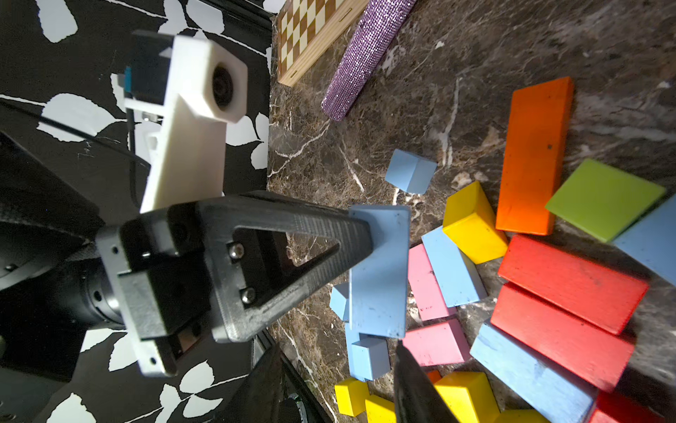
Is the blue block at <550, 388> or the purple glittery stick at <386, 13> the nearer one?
Pretty sure it's the blue block.
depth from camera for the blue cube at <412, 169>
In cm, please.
It's 21.2 centimeters away.
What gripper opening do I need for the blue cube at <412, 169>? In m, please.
Something like 0.041 meters.
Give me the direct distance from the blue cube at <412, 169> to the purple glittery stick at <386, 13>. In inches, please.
Somewhere around 5.9 inches.
